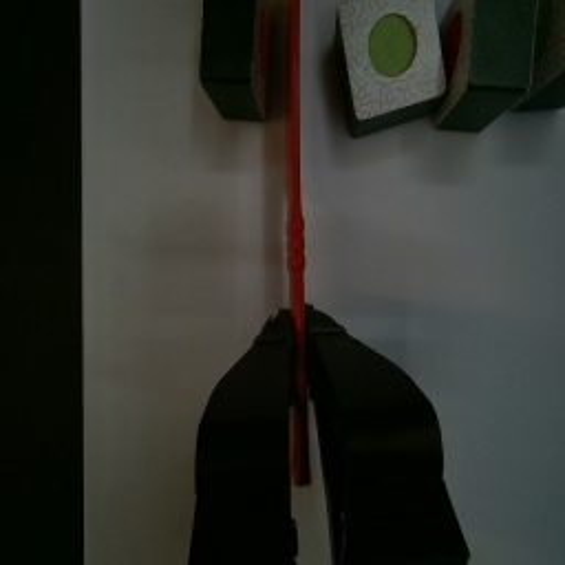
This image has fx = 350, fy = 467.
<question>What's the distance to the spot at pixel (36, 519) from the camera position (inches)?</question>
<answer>6.9</answer>
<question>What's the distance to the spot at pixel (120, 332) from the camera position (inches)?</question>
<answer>6.7</answer>
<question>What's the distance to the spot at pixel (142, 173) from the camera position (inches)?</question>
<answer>6.5</answer>
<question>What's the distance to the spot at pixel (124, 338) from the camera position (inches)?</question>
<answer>6.7</answer>
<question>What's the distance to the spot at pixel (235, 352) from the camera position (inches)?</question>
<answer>6.5</answer>
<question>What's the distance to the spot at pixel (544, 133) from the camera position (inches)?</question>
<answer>5.9</answer>
